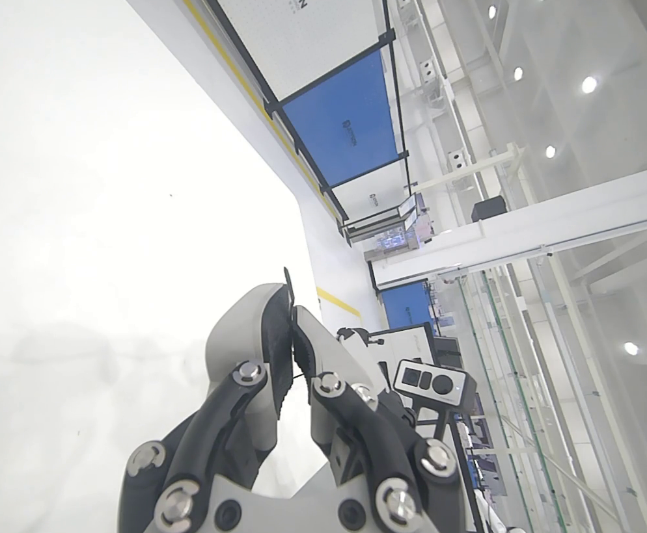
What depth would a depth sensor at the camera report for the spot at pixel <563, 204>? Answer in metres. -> About 3.90 metres
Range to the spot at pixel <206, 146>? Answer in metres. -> About 0.42 metres
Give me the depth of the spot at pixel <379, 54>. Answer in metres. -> About 2.50 metres
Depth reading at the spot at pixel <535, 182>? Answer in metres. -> About 5.26 metres
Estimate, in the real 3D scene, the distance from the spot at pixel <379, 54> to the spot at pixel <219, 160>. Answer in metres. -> About 2.57 metres
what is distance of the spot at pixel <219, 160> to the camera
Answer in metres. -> About 0.44 metres
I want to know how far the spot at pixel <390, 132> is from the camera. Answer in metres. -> About 3.10 metres
